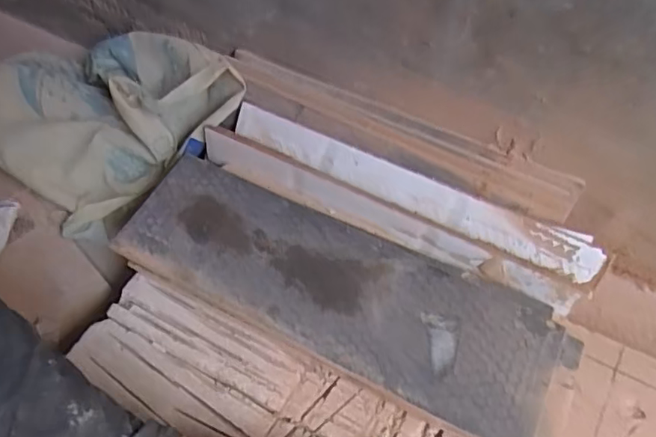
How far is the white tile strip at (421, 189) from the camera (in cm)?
56.7
